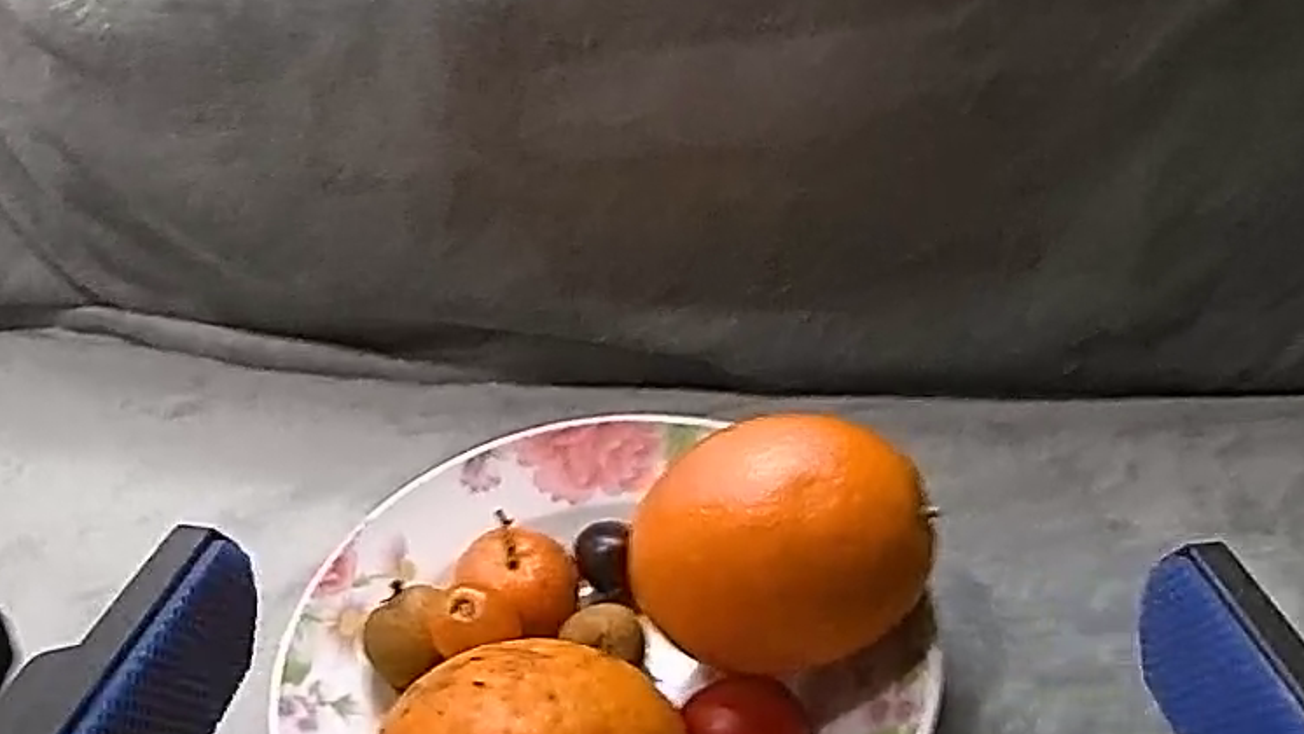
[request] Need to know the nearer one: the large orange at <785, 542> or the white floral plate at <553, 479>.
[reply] the large orange
